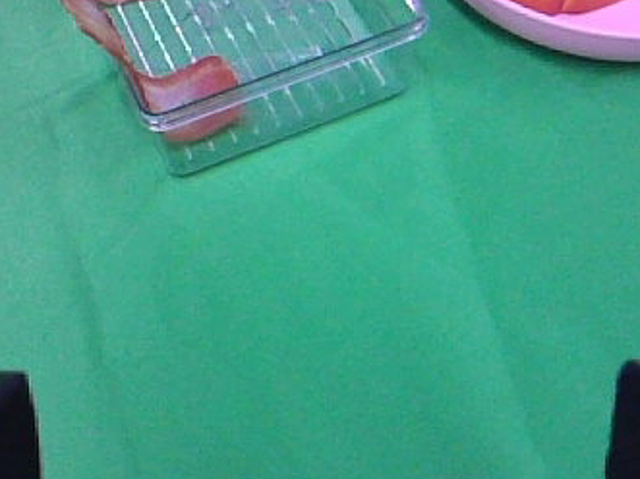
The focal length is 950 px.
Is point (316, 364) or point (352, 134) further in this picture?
point (352, 134)

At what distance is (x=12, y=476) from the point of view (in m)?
0.112

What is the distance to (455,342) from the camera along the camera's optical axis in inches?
14.96

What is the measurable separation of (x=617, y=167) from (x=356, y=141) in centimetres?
11.6

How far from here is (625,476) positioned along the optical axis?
0.384ft

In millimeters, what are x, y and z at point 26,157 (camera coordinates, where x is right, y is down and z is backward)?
(-134, -38, -435)

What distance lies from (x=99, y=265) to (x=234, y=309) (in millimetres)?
62

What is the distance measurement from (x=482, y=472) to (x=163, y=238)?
0.162 meters

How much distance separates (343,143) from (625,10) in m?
0.160

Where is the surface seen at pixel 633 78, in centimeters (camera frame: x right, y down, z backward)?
(14.8, -7.6, -44.9)

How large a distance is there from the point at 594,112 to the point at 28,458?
1.211 feet

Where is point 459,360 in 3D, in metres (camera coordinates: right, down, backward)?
(0.054, 0.047, -0.376)

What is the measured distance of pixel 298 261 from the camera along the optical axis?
40.1 cm

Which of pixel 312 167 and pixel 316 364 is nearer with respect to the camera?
pixel 316 364

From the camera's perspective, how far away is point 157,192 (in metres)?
0.422

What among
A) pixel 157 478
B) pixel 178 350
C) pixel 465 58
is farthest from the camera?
pixel 465 58

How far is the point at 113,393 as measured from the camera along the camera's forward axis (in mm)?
373

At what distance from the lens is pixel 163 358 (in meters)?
0.380

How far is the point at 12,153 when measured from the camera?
1.430 feet

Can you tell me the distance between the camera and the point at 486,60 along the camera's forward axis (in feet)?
1.500

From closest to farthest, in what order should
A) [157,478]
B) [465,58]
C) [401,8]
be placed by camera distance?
[157,478], [401,8], [465,58]

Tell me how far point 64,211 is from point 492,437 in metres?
0.204

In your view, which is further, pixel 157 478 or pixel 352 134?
pixel 352 134
